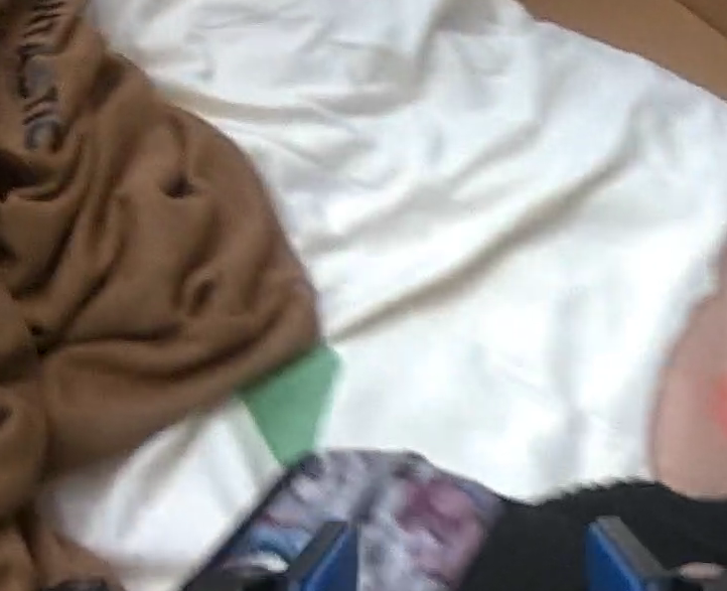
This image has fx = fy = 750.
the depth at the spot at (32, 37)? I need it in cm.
24.5 cm
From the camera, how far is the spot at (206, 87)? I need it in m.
0.293 m
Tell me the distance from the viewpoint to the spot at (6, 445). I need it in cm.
18.4 cm
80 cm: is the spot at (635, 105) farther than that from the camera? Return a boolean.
false
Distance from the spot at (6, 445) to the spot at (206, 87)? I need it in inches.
6.7 in
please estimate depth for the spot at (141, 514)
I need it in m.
0.221 m
